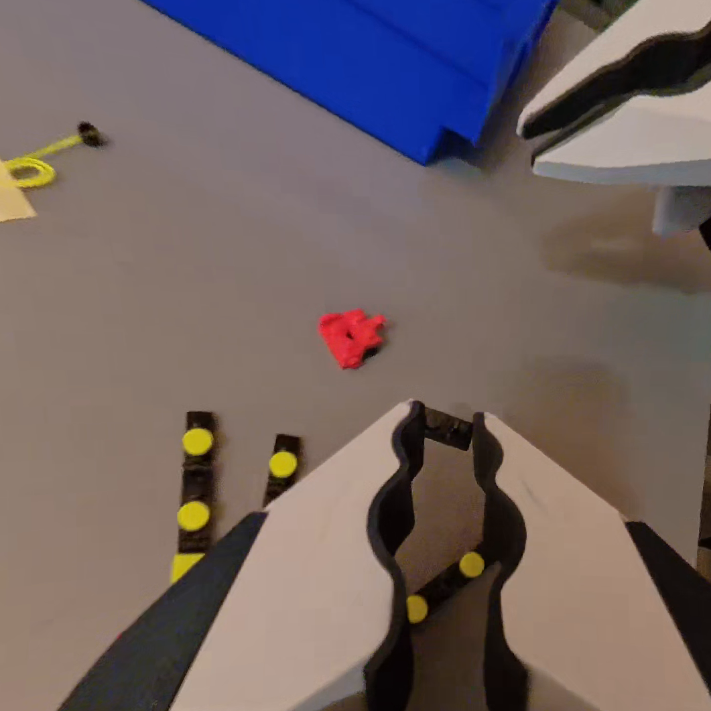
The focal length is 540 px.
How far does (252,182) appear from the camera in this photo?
0.26 m

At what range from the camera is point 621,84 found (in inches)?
6.01

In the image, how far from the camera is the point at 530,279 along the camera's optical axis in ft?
0.87

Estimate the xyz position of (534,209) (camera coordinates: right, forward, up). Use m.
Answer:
(0.098, 0.295, 0.074)

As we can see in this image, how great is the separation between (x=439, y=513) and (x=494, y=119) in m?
0.24

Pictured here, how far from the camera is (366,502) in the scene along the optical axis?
0.10 metres

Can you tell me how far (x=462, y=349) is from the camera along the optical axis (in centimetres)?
22.9

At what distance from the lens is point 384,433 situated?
0.387ft

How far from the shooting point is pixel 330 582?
0.08m

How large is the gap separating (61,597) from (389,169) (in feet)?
0.73

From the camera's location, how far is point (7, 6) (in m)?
0.28

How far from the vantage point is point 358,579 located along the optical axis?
7.9cm

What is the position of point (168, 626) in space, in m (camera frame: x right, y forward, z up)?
(-0.025, 0.075, -0.038)

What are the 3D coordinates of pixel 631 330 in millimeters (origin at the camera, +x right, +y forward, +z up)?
(141, 259, 12)
